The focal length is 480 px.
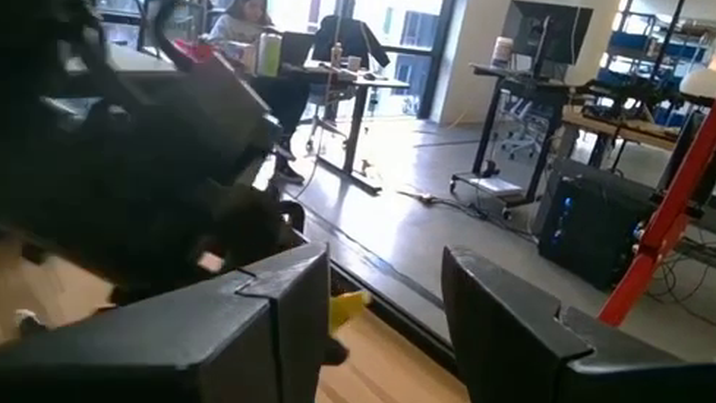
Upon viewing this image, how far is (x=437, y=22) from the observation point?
509.5 centimetres

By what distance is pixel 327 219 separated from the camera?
2.914 meters

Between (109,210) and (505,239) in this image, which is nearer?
(109,210)

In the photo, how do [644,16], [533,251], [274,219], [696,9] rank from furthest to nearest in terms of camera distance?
[644,16] → [696,9] → [533,251] → [274,219]

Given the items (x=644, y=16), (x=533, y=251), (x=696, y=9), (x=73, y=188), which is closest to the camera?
(x=73, y=188)

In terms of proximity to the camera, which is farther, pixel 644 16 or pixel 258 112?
pixel 644 16

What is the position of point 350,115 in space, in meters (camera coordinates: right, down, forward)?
(-0.061, -0.701, 3.818)

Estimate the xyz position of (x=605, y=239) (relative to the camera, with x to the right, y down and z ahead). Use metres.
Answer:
(1.413, 0.214, 2.752)

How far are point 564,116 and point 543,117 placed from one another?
1.917 ft

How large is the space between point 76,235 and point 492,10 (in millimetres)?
5636

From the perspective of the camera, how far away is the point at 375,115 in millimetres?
5239

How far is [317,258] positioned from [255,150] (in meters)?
0.102

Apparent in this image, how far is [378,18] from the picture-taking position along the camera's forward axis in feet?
15.297

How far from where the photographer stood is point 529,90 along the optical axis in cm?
325.2

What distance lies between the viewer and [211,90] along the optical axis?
0.176 m

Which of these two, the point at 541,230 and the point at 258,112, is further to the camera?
the point at 541,230

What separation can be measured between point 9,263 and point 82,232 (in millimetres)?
516

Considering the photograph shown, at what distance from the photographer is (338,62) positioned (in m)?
3.245

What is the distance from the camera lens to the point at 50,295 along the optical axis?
0.536 meters

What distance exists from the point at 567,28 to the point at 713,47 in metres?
2.189

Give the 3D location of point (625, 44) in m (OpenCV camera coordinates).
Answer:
(2.827, -1.659, 4.978)

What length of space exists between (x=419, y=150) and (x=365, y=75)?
1560 millimetres

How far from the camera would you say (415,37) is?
198.01 inches
